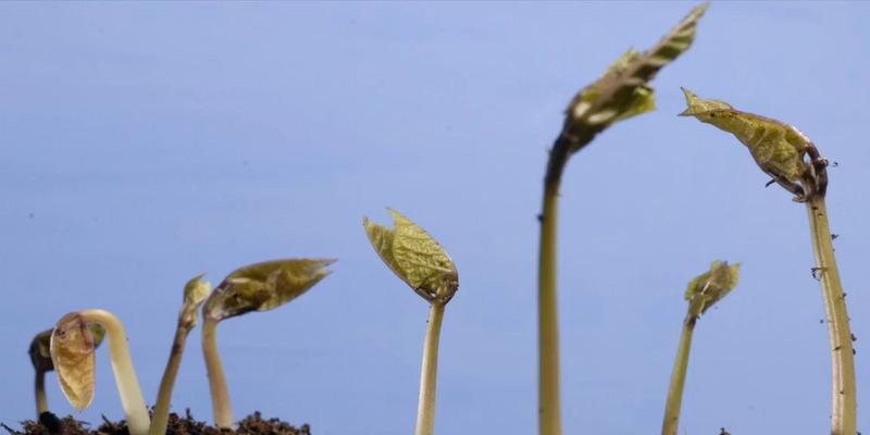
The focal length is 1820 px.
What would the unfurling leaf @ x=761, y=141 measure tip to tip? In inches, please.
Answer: Looks like 1.4 inches.
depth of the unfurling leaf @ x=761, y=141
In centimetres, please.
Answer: I'd say 38.8 centimetres.
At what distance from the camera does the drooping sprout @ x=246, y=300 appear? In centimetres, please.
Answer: 37.6 centimetres from the camera.
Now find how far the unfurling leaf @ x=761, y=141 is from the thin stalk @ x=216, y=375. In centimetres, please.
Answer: My estimate is 12.7 centimetres.
